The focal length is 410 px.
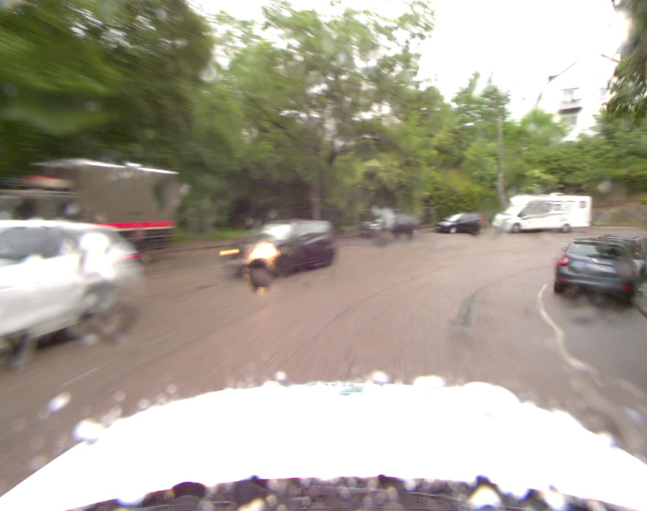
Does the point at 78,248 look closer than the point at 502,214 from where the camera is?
Yes

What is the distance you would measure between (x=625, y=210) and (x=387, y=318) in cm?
3867

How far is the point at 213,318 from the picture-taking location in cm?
640

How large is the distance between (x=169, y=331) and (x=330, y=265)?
798 cm

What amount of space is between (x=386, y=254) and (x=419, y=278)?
5.75 meters

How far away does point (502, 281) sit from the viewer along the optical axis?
11.5 metres

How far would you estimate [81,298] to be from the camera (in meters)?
5.45

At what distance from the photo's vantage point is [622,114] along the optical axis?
11059 millimetres

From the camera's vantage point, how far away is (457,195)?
33.1 metres

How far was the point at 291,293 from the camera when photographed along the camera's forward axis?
8558 mm

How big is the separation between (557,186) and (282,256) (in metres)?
32.4

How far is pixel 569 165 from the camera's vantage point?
36562 millimetres

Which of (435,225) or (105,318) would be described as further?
(435,225)

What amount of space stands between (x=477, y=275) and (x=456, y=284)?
235 centimetres

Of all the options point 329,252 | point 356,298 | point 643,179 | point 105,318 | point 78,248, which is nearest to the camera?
point 78,248

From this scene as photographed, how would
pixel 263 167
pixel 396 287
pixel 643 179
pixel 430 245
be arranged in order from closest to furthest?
pixel 396 287, pixel 430 245, pixel 263 167, pixel 643 179

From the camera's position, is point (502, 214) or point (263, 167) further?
point (502, 214)

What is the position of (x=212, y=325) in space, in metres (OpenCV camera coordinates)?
(-1.65, 1.02, 6.16)

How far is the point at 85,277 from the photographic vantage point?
17.9ft

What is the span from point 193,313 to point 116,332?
1.21 m

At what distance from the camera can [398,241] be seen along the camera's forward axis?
23.2 meters

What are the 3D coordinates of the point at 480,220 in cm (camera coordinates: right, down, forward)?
(1123, -252, 2867)

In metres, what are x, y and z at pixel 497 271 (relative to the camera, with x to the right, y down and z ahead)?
(5.86, 0.51, 13.52)
